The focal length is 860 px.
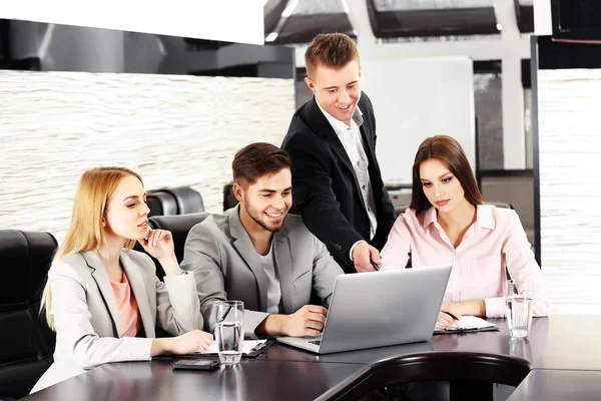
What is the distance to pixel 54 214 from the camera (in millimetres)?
3697

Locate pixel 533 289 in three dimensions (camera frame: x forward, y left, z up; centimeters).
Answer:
(269, -73, -28)

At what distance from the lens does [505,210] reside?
303 centimetres

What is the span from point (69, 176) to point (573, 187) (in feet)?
7.88

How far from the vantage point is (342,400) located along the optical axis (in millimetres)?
1914

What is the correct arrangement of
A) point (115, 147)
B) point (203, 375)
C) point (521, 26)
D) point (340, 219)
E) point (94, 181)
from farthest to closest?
point (521, 26)
point (115, 147)
point (340, 219)
point (94, 181)
point (203, 375)

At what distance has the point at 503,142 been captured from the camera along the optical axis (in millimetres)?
7598

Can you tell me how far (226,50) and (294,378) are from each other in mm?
3314

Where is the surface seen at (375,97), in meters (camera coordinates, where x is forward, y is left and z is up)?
(7.53, -0.66, 0.90)

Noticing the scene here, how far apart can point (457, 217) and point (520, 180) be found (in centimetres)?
473

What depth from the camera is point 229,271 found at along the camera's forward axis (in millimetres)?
2727

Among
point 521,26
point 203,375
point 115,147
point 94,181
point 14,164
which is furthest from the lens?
point 521,26

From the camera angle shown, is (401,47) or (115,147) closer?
(115,147)

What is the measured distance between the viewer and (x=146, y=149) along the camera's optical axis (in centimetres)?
442

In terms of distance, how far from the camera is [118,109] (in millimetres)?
4172

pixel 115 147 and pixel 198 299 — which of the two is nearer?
pixel 198 299

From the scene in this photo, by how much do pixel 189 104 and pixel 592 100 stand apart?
6.95 ft

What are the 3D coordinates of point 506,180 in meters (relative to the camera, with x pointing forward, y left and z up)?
(7.54, -1.81, 0.17)

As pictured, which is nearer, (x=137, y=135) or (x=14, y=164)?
(x=14, y=164)

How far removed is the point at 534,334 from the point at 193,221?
1346mm

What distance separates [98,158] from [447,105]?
413cm

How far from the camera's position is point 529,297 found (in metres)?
2.42

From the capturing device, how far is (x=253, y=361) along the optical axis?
2186 millimetres
